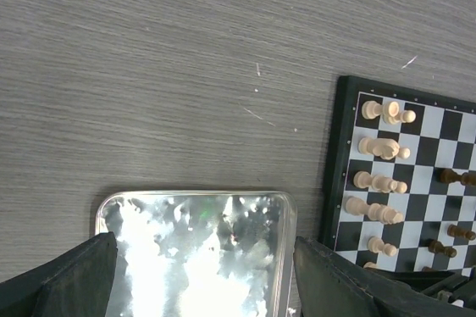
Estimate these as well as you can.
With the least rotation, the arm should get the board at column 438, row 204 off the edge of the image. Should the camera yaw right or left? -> left
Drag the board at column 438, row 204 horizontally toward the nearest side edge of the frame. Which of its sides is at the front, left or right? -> right
